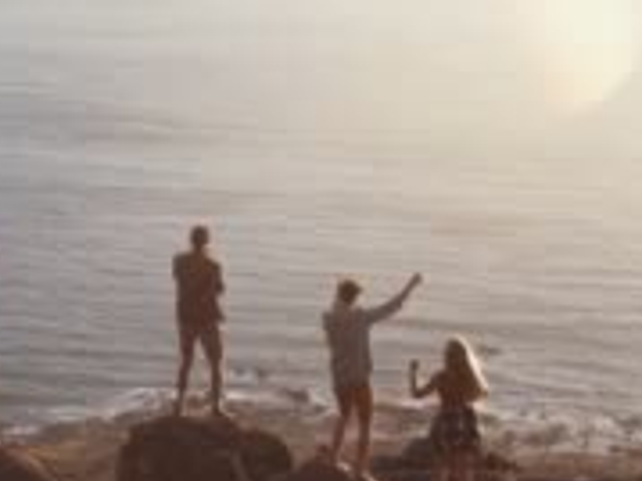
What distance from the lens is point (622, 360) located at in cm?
8161

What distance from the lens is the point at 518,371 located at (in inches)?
3128

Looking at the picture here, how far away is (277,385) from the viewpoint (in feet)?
245

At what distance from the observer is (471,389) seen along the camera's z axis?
21762 millimetres

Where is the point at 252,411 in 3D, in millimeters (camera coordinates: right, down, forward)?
(-2632, 6532, 71022)

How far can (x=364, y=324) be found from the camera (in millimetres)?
21942

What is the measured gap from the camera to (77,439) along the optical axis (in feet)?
214

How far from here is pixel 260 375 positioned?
76125mm

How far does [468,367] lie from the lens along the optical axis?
21.7 m

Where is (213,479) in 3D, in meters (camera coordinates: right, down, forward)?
(-1.40, 3.09, 23.98)

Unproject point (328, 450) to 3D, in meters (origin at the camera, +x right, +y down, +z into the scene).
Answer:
(0.08, 2.70, 23.96)

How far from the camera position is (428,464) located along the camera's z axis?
27.6 meters
